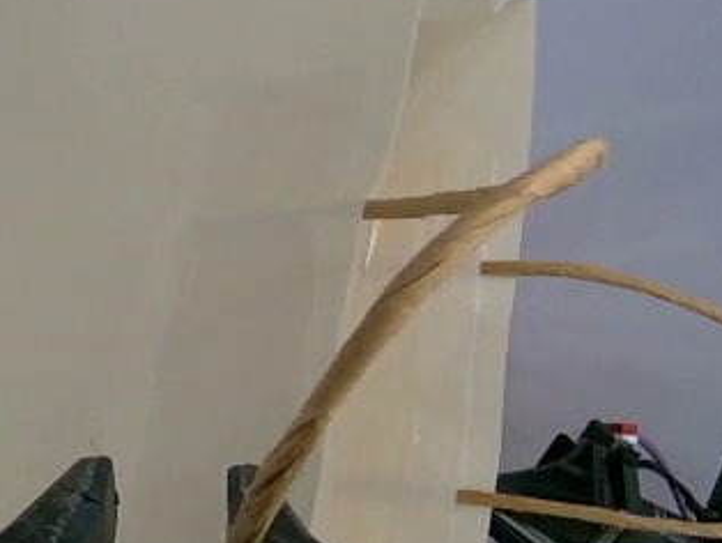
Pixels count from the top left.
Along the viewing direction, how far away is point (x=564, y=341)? 87.4 centimeters or so.
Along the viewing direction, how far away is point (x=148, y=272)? 21.3 centimeters or so.
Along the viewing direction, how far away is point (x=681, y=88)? 84.9 centimeters or so.
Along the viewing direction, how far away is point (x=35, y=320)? 22.1 centimeters or so.
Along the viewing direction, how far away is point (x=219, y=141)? 21.4 centimeters or so.
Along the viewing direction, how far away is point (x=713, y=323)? 81.5 centimeters or so.
